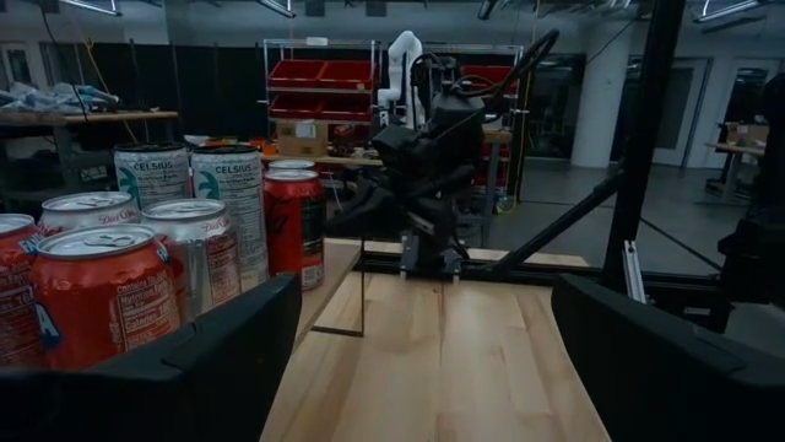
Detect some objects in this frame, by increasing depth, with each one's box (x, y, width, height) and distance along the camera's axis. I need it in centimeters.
red soda can: [31, 225, 148, 145]; 20.2 cm
silver soda can: [142, 199, 100, 124]; 26.7 cm
silver soda can: [38, 192, 103, 45]; 27.1 cm
silver soda can: [191, 146, 78, 146]; 32.9 cm
silver soda can: [114, 142, 77, 67]; 33.2 cm
red soda can: [264, 169, 62, 121]; 38.9 cm
cardboard box: [277, 120, 52, 37]; 277.6 cm
red storage bin: [319, 61, 54, 30]; 367.7 cm
red storage bin: [269, 60, 56, 27]; 368.8 cm
red storage bin: [270, 95, 53, 24]; 371.5 cm
red storage bin: [321, 97, 51, 25]; 371.5 cm
cardboard box: [726, 123, 43, 24]; 439.2 cm

